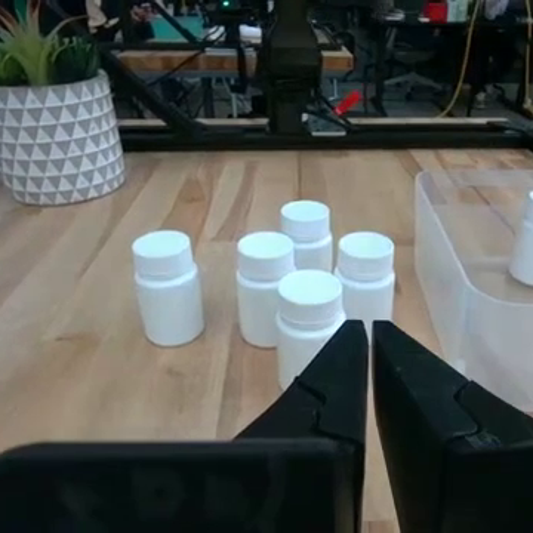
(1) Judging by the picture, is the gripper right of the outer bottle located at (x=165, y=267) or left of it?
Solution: Right.
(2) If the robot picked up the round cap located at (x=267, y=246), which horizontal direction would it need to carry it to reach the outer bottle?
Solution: Left.
